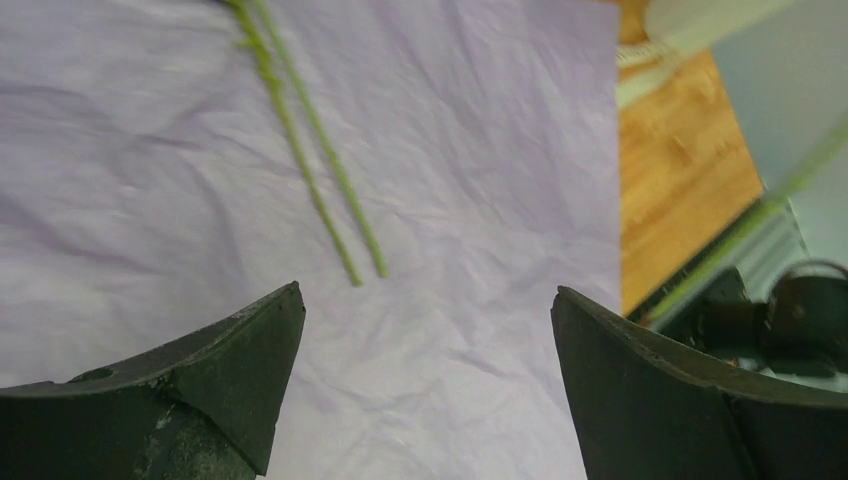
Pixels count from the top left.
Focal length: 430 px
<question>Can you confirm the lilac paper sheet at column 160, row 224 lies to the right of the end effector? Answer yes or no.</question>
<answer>No.</answer>
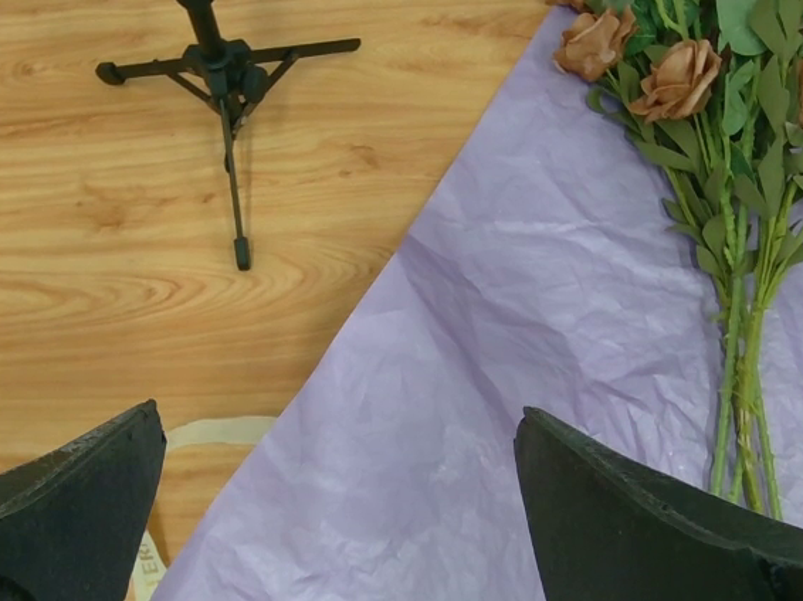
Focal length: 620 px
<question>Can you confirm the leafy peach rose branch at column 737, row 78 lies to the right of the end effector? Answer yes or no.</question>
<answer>Yes.</answer>
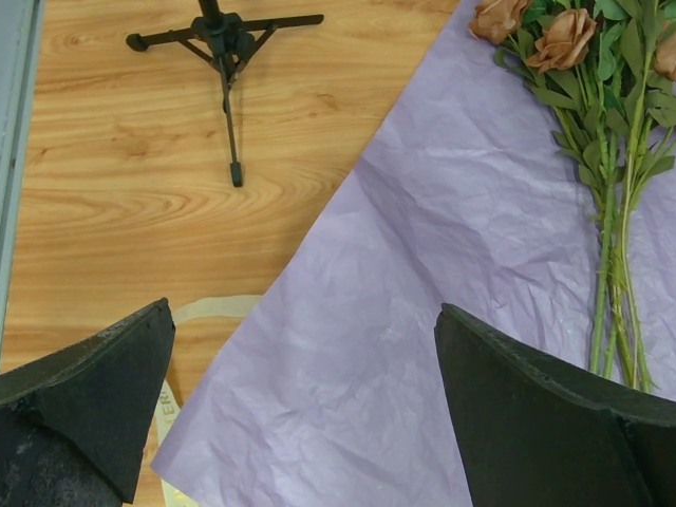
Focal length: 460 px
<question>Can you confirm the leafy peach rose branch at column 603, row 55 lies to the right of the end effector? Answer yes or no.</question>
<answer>Yes.</answer>
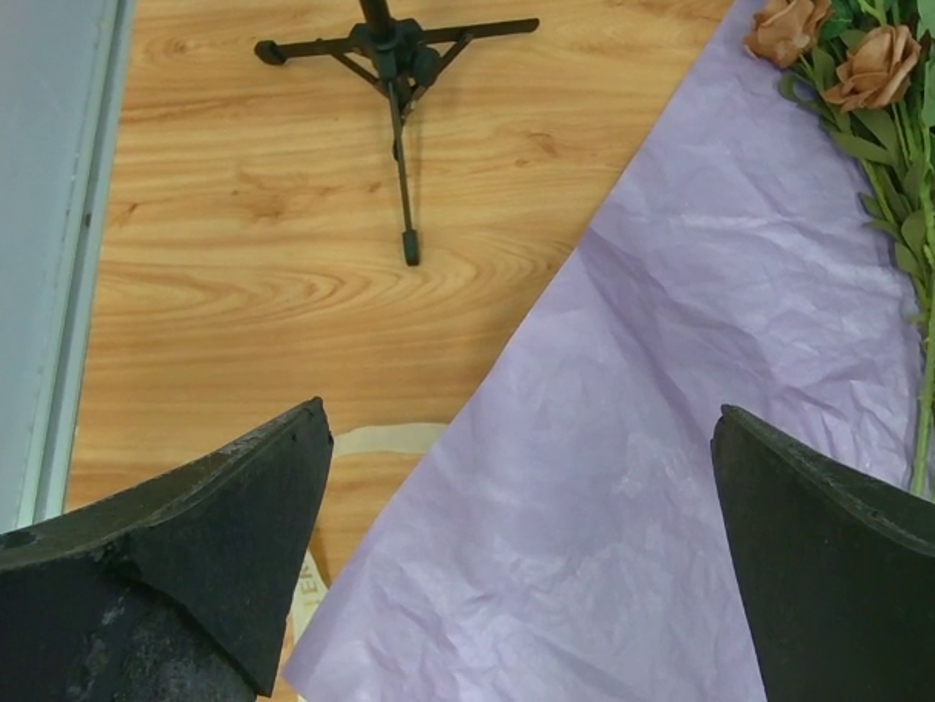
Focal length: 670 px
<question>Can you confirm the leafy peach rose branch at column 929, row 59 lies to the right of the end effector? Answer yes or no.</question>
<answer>Yes.</answer>
